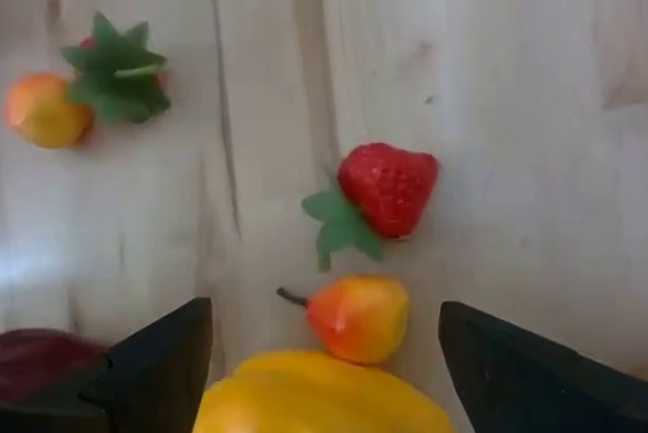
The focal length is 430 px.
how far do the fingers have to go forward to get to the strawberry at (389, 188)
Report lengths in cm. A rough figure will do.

3

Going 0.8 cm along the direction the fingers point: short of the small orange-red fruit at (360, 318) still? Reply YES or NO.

YES

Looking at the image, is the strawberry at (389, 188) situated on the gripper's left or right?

right

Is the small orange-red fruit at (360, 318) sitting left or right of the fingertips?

right

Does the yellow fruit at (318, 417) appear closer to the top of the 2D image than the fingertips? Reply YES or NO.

NO

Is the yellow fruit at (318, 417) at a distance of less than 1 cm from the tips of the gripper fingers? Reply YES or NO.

NO

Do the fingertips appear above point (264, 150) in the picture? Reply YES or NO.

NO

